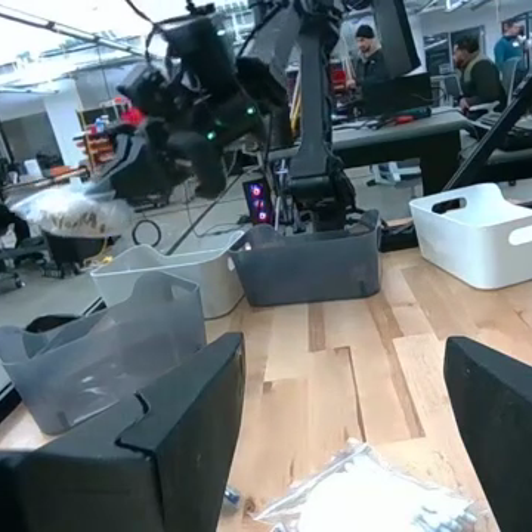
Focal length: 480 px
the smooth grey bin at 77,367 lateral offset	Left: 7.9 inches
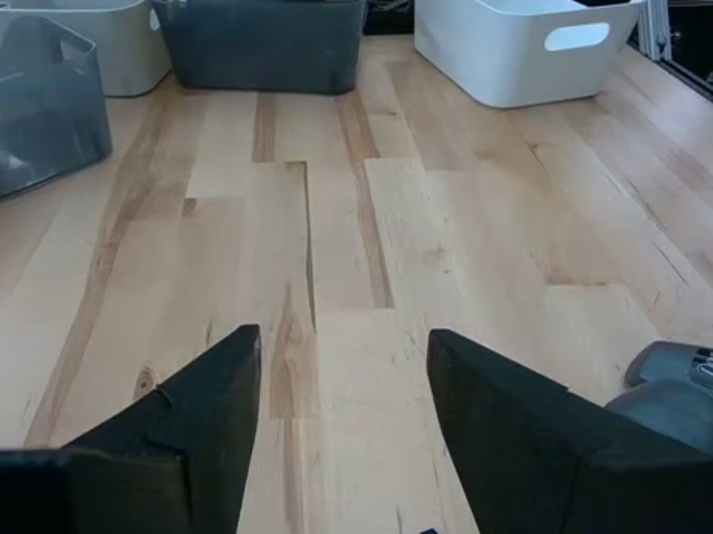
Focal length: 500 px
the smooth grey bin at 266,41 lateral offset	Left: 1.6 inches
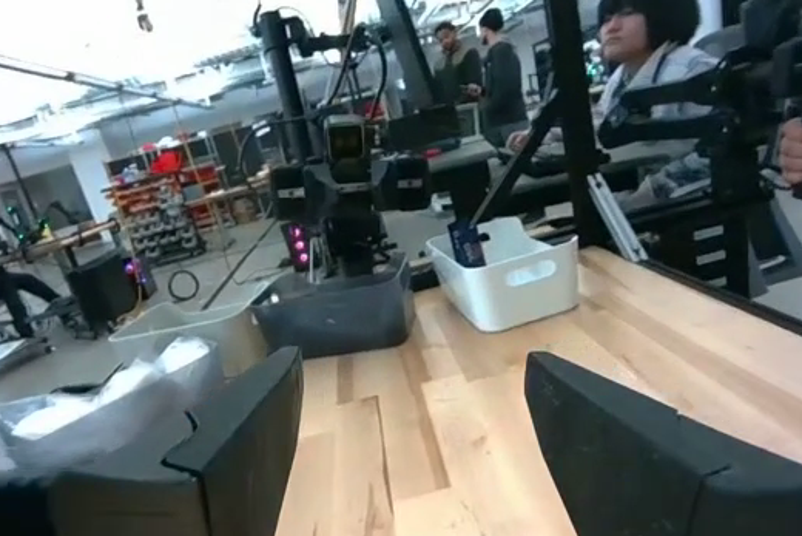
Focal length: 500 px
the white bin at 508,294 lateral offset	Right: 4.5 inches
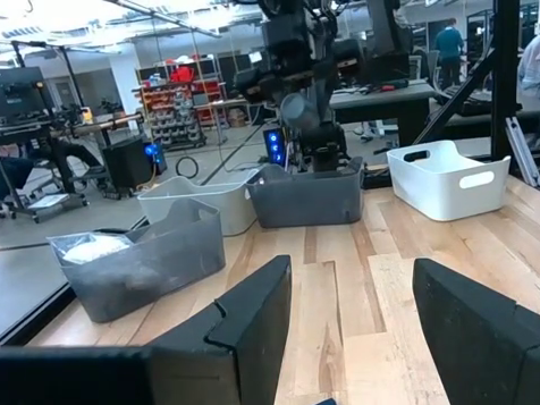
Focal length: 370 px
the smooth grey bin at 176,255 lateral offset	Left: 6.6 inches
